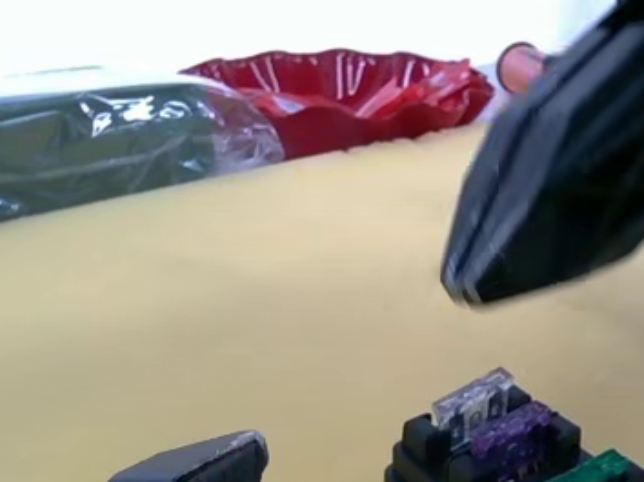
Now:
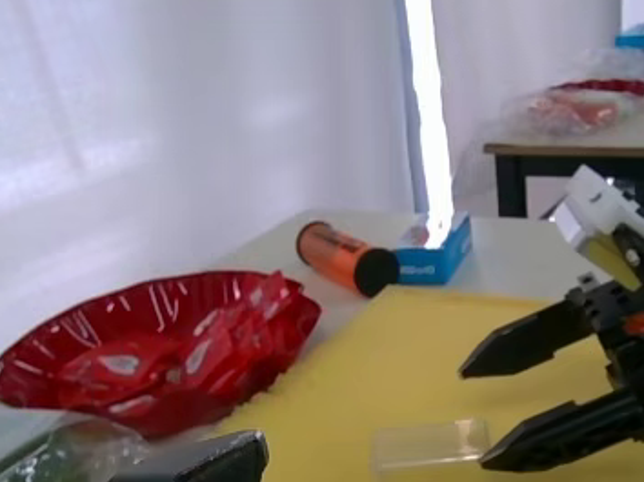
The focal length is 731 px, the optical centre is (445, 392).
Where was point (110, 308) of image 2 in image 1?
[297, 61]
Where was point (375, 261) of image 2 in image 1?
hidden
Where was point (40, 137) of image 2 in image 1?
out of view
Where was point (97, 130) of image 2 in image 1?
out of view
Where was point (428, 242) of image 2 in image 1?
hidden
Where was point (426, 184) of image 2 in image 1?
out of view
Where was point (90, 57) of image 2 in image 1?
out of view
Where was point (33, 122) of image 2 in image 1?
out of view
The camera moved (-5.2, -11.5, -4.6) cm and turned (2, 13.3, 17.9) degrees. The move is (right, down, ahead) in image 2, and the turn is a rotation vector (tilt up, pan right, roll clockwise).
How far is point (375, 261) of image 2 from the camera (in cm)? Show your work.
In image 1: hidden, so can't triangulate
Estimated depth ~ 66.5 cm
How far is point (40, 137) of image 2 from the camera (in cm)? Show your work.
In image 1: out of view, so can't triangulate
Estimated depth ~ 72.3 cm
